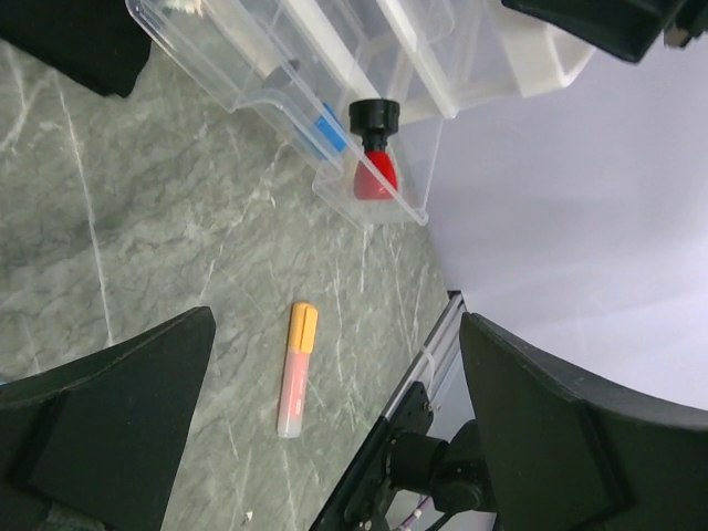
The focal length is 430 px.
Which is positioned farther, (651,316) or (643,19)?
(651,316)

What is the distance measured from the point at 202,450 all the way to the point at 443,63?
0.346m

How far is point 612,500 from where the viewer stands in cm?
6.4

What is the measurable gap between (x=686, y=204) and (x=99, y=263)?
22.98 inches

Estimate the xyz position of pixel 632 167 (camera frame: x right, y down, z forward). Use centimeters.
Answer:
(32.3, -11.6, 49.5)

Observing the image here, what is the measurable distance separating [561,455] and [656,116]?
51.9cm

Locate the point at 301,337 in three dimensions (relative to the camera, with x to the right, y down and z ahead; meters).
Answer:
(-0.046, 0.062, 0.386)

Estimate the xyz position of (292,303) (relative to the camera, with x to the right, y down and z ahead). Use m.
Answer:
(-0.055, 0.033, 0.401)

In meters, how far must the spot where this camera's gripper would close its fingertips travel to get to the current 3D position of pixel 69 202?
0.202

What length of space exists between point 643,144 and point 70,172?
548mm

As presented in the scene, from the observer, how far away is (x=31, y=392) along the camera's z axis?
0.250 feet

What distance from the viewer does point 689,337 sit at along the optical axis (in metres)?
0.557

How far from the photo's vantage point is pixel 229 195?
35.0cm

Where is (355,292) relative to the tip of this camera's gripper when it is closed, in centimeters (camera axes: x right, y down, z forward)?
(0.9, 0.9, 33.1)

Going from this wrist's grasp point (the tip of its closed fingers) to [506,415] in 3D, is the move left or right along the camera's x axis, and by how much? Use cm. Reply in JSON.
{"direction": "right", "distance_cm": 4.3}

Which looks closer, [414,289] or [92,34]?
[92,34]

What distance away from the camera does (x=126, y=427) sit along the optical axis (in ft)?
0.309

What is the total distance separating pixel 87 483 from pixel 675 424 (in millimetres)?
96

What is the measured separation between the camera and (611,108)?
1.566ft

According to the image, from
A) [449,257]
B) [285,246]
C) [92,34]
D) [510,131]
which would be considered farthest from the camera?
[449,257]

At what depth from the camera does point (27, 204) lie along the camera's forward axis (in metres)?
0.238

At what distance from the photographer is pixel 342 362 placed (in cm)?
45.6

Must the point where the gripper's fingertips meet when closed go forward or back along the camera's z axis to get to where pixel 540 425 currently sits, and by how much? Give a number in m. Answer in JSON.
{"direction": "back", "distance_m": 0.064}

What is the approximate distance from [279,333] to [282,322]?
1.0cm

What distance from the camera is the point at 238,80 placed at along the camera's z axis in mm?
253

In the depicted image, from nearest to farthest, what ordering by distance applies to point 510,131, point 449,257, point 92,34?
point 92,34 → point 510,131 → point 449,257

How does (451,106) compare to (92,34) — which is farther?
(451,106)
